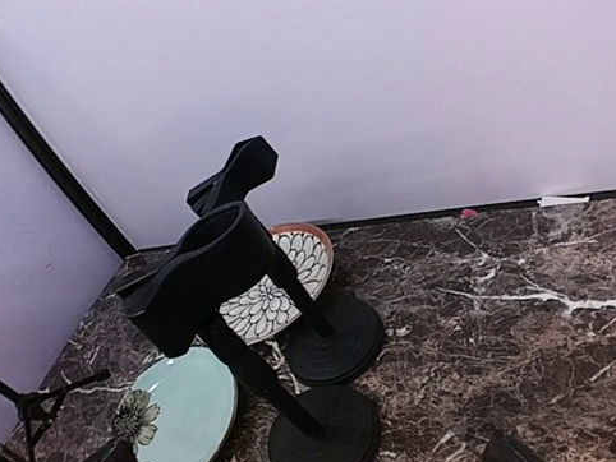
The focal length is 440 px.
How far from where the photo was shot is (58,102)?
0.68 m

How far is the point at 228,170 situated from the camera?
0.33 meters

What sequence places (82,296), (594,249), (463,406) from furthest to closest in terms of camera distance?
1. (82,296)
2. (594,249)
3. (463,406)

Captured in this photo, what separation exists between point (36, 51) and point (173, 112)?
0.29 m

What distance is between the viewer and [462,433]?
0.32 metres

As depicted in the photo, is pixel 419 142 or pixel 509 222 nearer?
pixel 509 222

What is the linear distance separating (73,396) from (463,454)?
591 millimetres

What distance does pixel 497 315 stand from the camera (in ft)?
1.26

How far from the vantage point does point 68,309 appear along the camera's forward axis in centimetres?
80.5

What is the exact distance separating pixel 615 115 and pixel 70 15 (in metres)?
0.72

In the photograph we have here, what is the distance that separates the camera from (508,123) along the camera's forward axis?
0.44 meters

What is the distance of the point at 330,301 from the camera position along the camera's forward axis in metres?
0.49

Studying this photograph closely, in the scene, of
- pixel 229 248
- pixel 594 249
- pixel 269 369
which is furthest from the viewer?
pixel 594 249

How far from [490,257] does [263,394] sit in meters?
0.28

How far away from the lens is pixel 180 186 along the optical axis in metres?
0.72

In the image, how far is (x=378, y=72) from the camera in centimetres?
45.9

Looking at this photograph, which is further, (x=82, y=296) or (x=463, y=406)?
(x=82, y=296)

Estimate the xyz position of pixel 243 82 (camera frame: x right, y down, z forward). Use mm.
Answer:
(-81, -188, 529)

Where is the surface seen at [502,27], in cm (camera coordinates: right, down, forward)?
(19.1, -20.2, 37.2)

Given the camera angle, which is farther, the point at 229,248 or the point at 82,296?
the point at 82,296

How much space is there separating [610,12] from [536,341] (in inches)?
12.65

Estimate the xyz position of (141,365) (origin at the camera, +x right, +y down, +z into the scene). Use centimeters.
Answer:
(-24.1, 19.3, 58.0)

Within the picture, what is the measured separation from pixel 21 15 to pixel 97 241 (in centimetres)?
50.4
